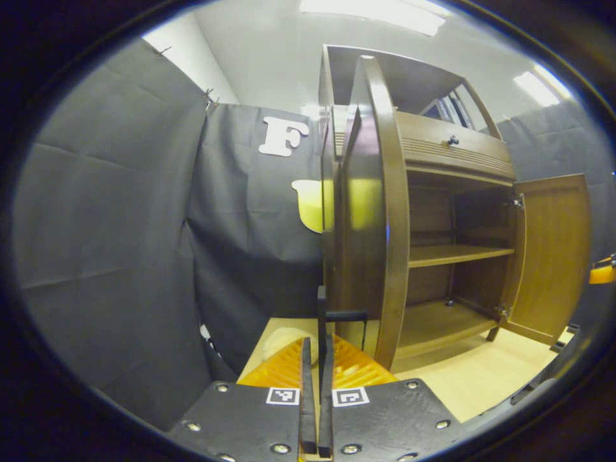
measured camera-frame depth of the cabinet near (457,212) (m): 0.723
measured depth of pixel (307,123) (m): 1.141
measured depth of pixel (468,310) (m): 0.556
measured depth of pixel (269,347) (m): 0.520
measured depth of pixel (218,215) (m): 0.812
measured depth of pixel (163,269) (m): 0.583
